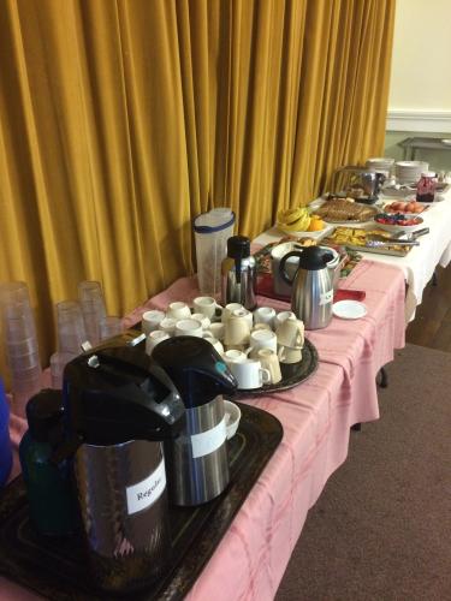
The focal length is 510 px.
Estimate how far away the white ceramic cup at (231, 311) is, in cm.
106.1
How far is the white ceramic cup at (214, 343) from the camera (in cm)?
95.7
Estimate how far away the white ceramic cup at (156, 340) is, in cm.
94.9
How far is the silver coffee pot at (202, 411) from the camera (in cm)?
63.7
